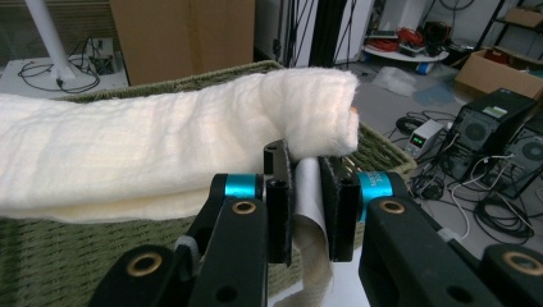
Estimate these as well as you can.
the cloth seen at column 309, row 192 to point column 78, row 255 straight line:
11.4 inches
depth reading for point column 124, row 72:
73.8 inches
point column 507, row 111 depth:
47.0 inches
